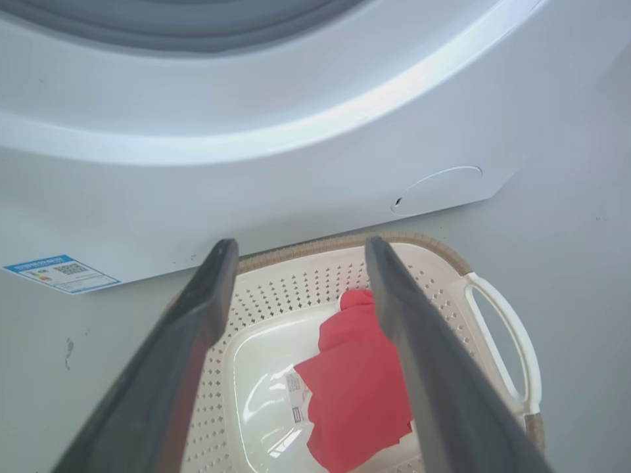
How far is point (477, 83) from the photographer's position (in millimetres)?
248

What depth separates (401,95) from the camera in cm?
24.9

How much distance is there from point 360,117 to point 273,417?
1.143 ft

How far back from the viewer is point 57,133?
21.3 centimetres

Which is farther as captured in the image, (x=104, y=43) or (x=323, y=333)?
(x=323, y=333)

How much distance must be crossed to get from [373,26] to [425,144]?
127mm

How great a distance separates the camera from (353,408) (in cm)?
30.6

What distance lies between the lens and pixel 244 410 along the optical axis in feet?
1.286

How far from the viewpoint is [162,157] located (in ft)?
0.810

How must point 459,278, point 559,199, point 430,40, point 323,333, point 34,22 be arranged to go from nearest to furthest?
point 34,22, point 430,40, point 459,278, point 323,333, point 559,199

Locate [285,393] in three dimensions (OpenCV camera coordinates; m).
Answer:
(-0.037, 0.192, 0.399)

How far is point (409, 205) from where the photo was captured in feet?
1.381

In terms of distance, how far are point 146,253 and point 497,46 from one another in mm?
388

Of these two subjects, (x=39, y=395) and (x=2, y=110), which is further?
(x=39, y=395)

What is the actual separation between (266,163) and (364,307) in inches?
8.10

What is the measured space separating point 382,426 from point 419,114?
28.2 centimetres

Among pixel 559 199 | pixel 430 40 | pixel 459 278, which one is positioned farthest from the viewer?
pixel 559 199

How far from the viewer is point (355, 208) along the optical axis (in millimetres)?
391

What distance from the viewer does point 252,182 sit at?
0.294 m

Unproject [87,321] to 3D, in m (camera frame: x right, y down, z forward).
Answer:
(-0.317, 0.119, 0.443)

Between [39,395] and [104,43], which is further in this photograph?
[39,395]

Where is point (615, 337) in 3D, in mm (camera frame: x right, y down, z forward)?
(391, 132, 417)

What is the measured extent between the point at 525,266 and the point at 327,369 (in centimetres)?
32.6
